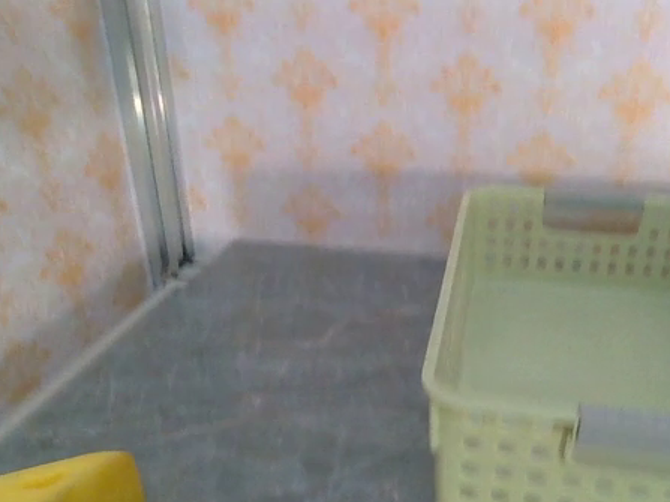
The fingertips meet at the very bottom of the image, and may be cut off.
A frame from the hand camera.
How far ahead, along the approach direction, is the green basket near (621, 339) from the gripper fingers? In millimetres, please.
295

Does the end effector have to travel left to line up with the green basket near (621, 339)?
no

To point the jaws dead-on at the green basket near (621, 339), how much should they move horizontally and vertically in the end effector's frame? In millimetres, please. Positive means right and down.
[144, 166]

